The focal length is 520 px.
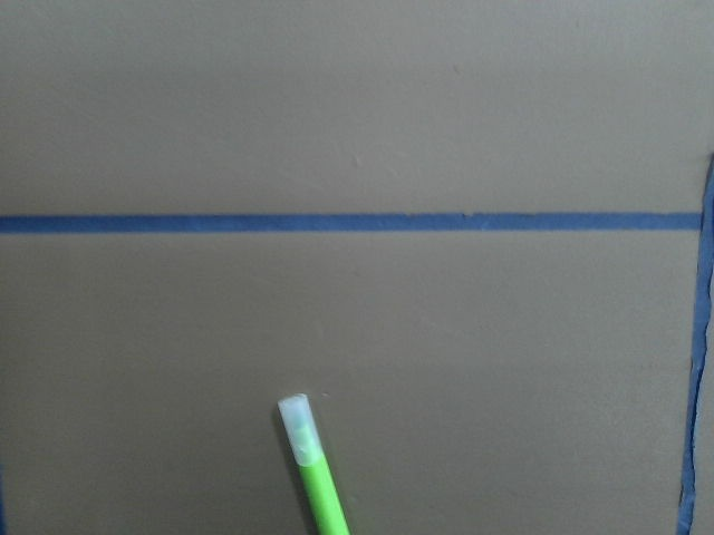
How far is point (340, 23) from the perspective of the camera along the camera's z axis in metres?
0.271

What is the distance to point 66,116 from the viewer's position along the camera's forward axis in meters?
0.274

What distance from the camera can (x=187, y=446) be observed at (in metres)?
0.295

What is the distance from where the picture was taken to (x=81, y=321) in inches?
11.26

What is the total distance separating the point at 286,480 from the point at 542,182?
0.726 ft

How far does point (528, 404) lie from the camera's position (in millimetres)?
296

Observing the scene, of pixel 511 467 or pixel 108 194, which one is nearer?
pixel 108 194

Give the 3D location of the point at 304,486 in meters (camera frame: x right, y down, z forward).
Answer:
(-0.031, 0.124, 0.298)

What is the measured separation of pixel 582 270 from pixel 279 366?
17.7 centimetres

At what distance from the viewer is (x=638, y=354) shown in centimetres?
29.5

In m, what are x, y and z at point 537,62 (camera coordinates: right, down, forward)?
(0.095, -0.110, 0.275)

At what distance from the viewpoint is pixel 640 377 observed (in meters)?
0.296

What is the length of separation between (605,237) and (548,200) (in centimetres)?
3.9

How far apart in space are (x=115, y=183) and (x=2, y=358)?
0.117 metres

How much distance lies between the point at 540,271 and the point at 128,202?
228mm

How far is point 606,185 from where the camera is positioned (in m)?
0.283

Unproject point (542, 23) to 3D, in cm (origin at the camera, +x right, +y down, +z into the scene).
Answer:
(9.8, -13.0, 27.3)

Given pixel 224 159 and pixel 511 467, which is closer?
pixel 224 159

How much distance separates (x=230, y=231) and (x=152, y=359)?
8.4 cm

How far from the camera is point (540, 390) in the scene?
0.969 ft

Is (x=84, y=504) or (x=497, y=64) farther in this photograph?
(x=84, y=504)
